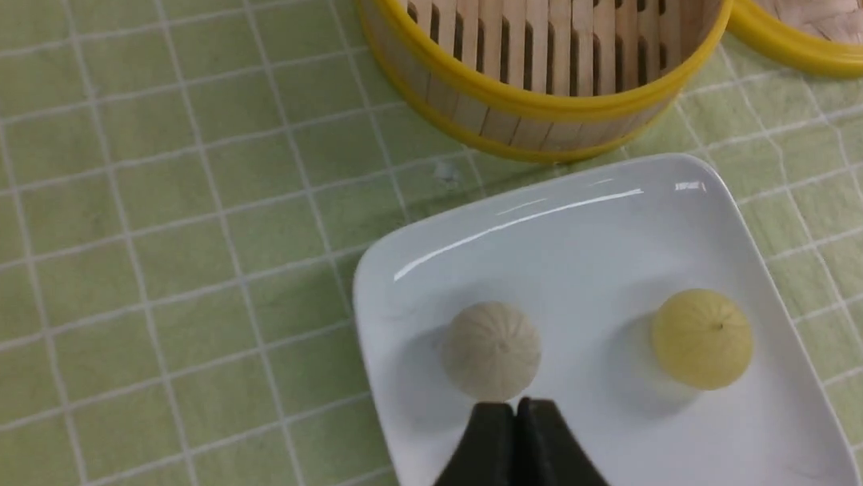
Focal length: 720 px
Is the width of the grey bun above 3.1 cm? Write 1 for yes and 0 for no. -> 1
For this image, determine the depth of the plate. Measure in cm. -> 42.8
Tell me how far into the scene the grey bun sits, measured from the camera. Measure in cm. -> 36.4
